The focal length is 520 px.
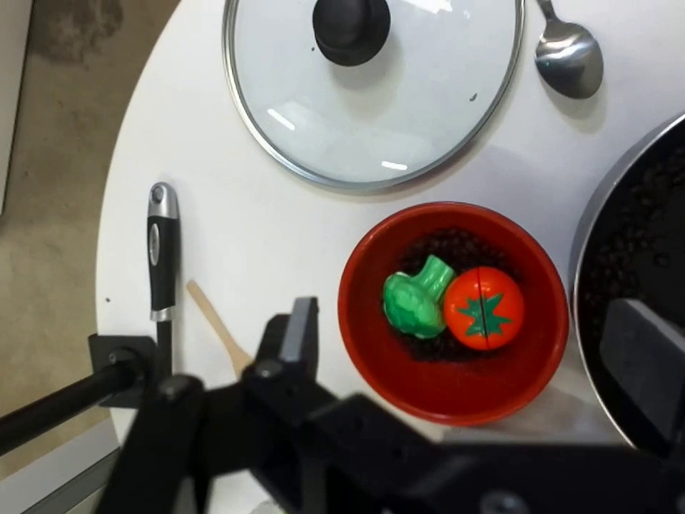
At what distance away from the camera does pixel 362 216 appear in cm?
44.1

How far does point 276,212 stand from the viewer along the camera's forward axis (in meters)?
0.47

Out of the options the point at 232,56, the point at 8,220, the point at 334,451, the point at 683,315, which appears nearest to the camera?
the point at 334,451

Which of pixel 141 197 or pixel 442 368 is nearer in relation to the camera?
pixel 442 368

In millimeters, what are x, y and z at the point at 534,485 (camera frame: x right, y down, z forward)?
(31, 37, 83)

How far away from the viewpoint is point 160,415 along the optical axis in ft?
0.33

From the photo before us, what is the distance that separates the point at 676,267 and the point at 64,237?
1627 mm

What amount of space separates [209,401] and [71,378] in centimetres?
180.7

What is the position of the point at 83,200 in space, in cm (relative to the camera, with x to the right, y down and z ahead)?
(-74.6, -16.2, 154.1)

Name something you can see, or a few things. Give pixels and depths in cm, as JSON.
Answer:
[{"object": "red bowl", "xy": [449, 390], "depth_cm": 38.3}, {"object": "tomato", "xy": [483, 315], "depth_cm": 35.4}]

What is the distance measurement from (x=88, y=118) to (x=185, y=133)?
1170mm

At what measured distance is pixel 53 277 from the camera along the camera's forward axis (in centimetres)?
163.7

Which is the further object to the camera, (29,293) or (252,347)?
(29,293)

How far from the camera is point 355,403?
0.10m

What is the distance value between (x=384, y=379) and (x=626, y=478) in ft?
1.01

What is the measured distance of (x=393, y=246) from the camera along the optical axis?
40.6 cm

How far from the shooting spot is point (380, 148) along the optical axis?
42.4 centimetres

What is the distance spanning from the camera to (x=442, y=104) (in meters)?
0.40
